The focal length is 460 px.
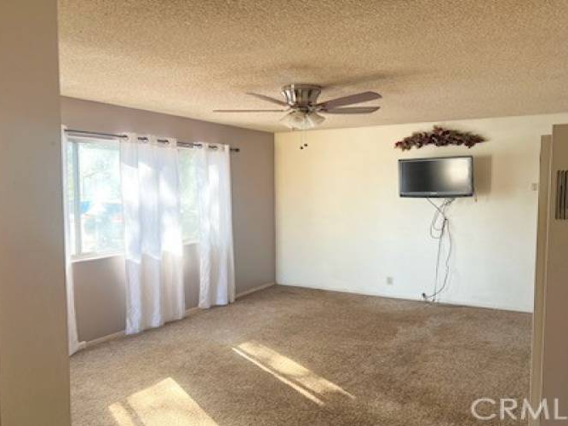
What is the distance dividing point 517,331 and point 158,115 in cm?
444

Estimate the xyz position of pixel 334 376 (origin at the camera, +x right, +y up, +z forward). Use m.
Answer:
(0.40, -1.30, 3.70)

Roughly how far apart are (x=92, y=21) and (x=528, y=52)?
246cm

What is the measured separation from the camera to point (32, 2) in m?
1.40

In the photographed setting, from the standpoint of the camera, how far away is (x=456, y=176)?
5632 millimetres

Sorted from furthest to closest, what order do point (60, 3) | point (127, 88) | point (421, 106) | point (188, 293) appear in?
1. point (188, 293)
2. point (421, 106)
3. point (127, 88)
4. point (60, 3)

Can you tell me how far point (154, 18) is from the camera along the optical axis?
219 cm

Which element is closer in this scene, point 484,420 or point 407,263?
point 484,420

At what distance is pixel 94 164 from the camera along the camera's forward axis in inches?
179

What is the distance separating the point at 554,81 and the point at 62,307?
3.72 meters

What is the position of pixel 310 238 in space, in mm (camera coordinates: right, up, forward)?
(396, -392, 6983)

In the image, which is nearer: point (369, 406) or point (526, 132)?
point (369, 406)

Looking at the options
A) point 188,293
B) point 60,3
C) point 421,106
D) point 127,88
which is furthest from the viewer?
point 188,293

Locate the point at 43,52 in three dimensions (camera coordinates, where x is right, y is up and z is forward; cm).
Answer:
(-75, 50, 142)

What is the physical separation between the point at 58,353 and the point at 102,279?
10.8ft

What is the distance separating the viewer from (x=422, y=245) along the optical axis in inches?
242

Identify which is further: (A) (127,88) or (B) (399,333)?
(B) (399,333)

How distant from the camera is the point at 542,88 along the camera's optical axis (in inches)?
151

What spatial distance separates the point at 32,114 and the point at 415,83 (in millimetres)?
2947

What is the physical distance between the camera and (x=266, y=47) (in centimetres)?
267

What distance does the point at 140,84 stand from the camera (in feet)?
11.9

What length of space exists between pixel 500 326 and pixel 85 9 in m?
4.82

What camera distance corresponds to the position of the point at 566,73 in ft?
10.9
